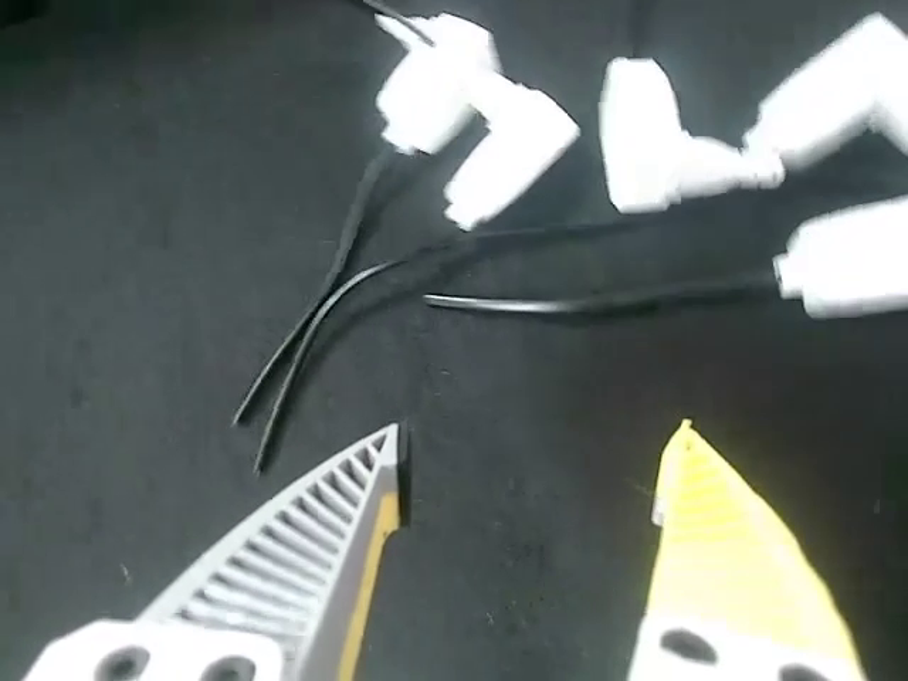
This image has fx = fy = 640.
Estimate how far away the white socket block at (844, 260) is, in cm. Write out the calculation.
Actual size ≈ 3.7 cm
Opposite edges: (837, 212), (853, 317)
Apparent size = √((853 − 837)² + (317 − 212)²) = 106 px
Distance = focal length × actual size ÷ apparent size = 640 × 3.7 ÷ 106 = 22.3 cm
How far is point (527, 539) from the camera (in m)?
0.228
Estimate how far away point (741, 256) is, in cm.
24.1
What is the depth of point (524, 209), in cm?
26.1
